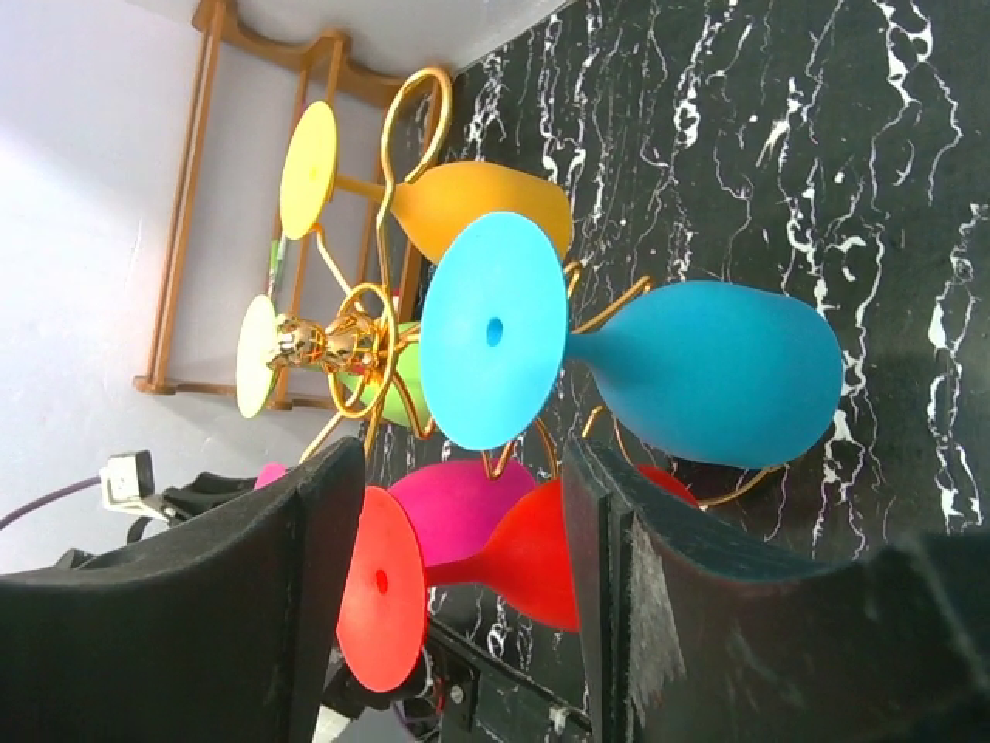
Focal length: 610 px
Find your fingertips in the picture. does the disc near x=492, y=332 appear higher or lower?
Higher
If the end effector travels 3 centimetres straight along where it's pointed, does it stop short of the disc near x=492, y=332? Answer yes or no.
Yes
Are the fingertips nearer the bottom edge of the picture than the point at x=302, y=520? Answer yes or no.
No
